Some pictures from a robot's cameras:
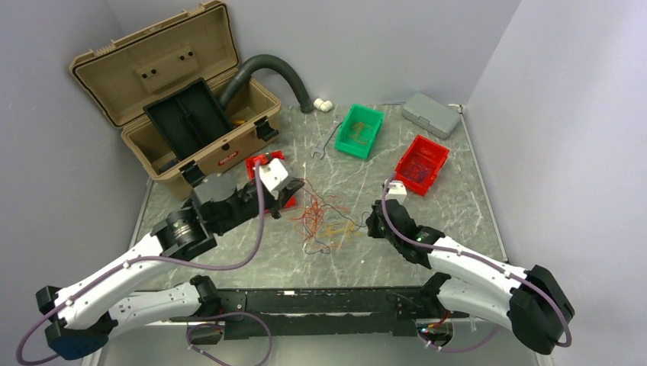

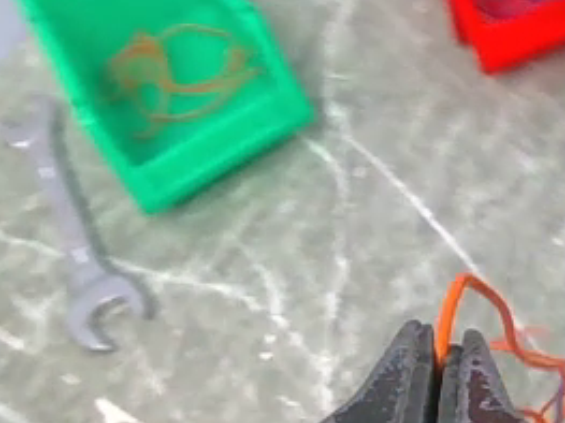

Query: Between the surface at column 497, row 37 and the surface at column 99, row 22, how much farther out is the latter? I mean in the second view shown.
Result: 4.6 inches.
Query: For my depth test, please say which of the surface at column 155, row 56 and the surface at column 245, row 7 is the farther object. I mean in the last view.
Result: The surface at column 155, row 56.
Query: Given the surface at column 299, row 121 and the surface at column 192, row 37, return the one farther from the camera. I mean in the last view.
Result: The surface at column 192, row 37.
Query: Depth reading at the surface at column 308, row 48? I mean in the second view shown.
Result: 26.3 inches.
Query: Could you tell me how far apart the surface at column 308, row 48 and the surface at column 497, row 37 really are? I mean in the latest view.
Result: 6.0 inches.
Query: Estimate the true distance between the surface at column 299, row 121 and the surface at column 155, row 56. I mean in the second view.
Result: 5.7 inches.
